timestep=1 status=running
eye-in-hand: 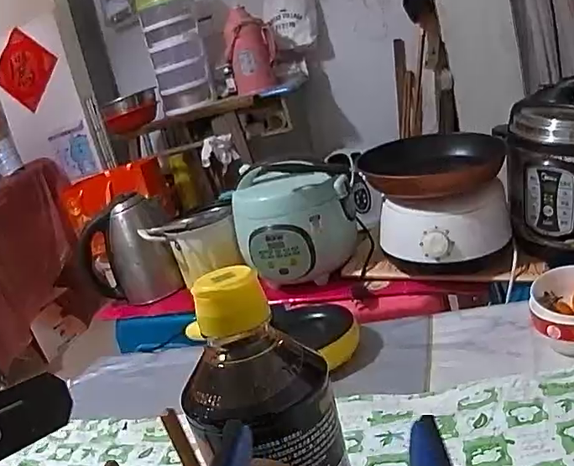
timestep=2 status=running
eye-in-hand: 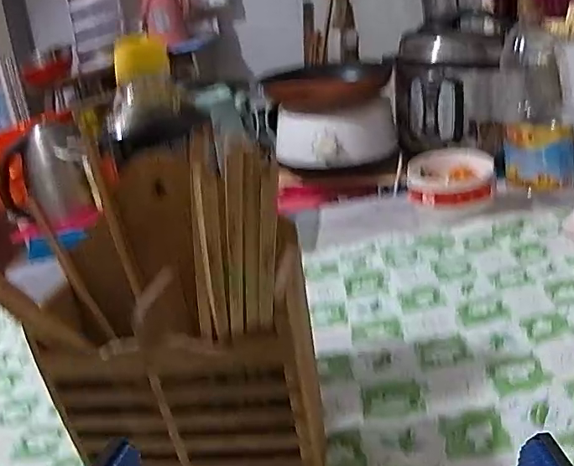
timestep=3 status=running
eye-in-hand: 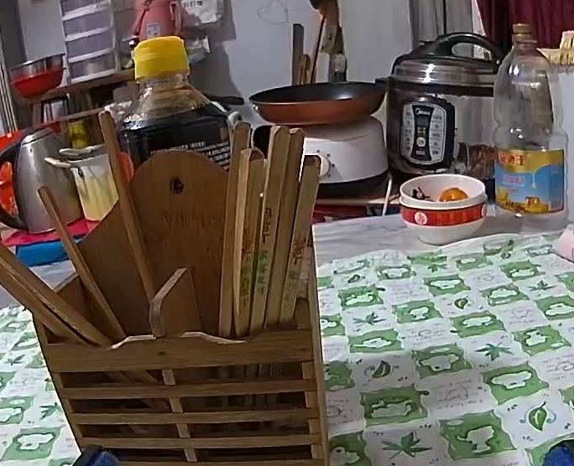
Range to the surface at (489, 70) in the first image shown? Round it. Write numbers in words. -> Six feet
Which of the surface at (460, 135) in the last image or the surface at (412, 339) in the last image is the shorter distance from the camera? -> The surface at (412, 339) in the last image
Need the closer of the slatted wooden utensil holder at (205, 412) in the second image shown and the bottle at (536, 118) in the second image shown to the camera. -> The slatted wooden utensil holder
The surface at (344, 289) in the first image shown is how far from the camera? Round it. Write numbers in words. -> Three feet
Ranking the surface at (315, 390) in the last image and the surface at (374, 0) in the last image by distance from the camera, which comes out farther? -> The surface at (374, 0) in the last image
